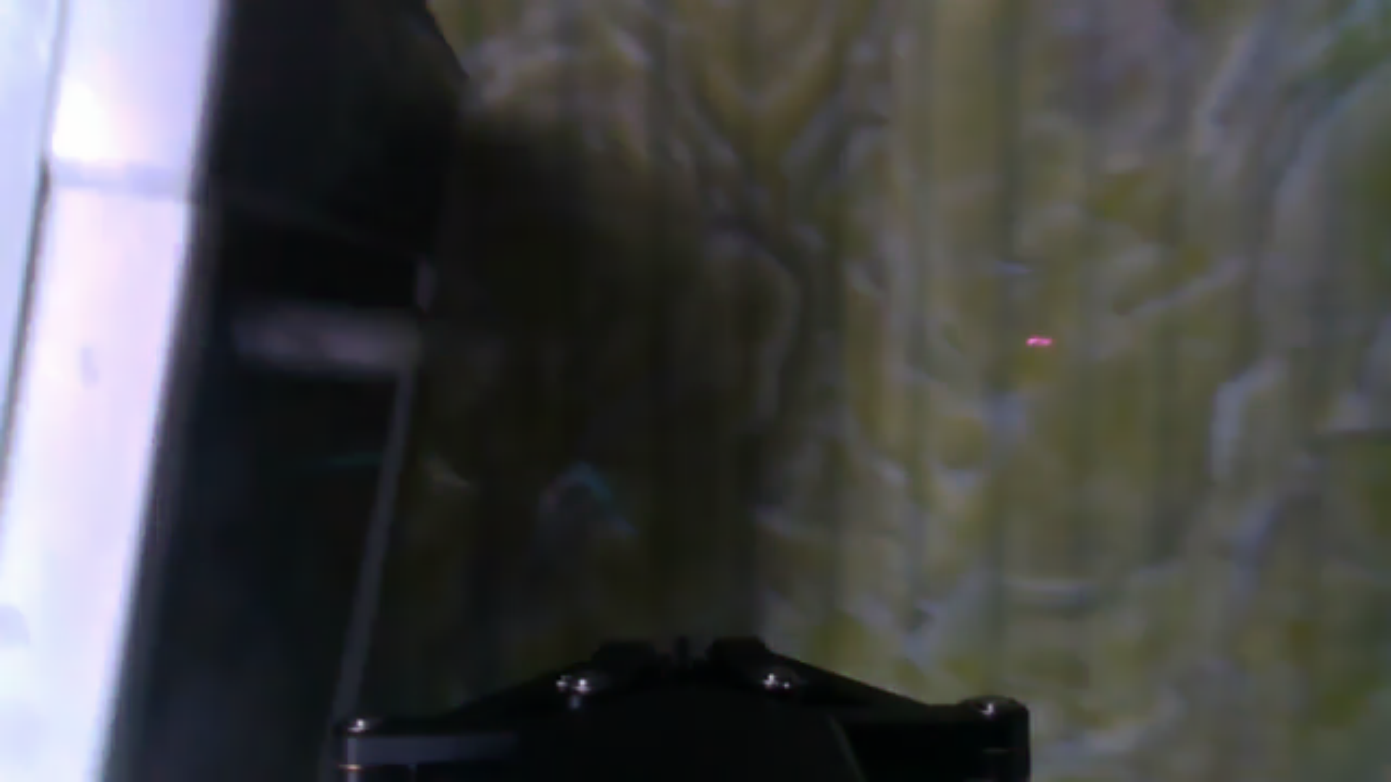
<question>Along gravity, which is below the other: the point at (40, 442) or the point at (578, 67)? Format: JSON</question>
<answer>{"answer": "point at (578, 67)"}</answer>
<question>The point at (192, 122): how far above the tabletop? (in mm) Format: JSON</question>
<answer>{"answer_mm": 258}</answer>
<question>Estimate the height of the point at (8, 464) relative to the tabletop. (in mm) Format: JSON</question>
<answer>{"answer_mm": 260}</answer>
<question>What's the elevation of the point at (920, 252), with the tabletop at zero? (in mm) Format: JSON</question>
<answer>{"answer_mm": 0}</answer>
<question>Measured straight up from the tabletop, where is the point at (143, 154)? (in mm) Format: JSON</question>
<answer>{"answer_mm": 259}</answer>
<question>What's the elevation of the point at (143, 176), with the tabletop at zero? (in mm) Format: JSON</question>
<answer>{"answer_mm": 259}</answer>
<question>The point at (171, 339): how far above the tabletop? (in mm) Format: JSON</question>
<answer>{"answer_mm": 257}</answer>
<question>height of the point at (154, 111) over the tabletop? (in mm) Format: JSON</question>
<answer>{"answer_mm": 259}</answer>
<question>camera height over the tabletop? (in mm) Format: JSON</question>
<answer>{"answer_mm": 433}</answer>
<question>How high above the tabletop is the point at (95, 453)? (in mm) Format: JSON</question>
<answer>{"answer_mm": 258}</answer>
